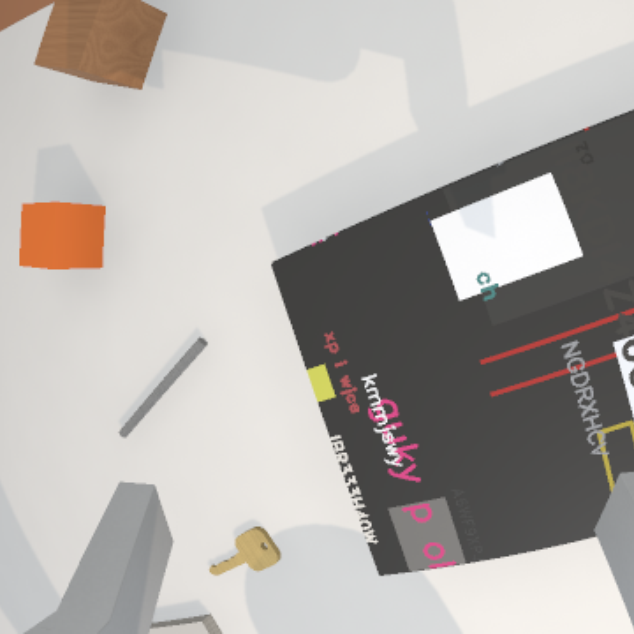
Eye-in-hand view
Q: remaining TCP advance to the cube at (62, 235)? Round it.
A: 0.16 meters
Q: How far forward, along the gripper's axis, is the book at (580, 331) from the tips of the jaws? Round it.
A: 0.06 meters
Q: Align with the cube at (62, 235): left or right?
A: left
Q: What left/right and up/down correction puts the book at (580, 331) dead ahead of the jaws? Round it.
A: right by 0.06 meters, then up by 0.00 meters
Q: right of the claw: the key at (250, 552)?
A: no
Q: How far is it, along the gripper's heading, from the fingertips to the driver bit at (164, 386)? Round it.
A: 0.13 meters
